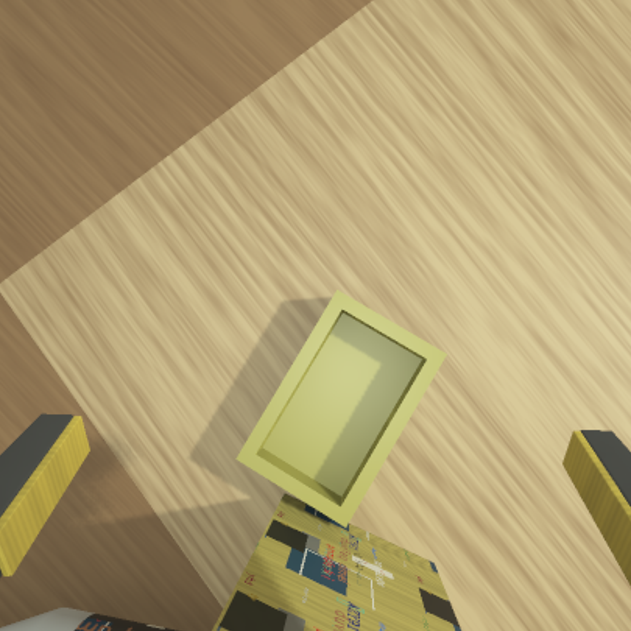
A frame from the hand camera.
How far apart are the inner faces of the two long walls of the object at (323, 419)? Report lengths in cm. 4 cm.
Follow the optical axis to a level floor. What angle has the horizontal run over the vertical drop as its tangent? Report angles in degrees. 7 degrees.
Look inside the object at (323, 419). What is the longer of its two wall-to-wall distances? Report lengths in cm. 8 cm.
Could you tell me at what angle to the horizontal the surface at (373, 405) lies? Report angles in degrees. 0 degrees.
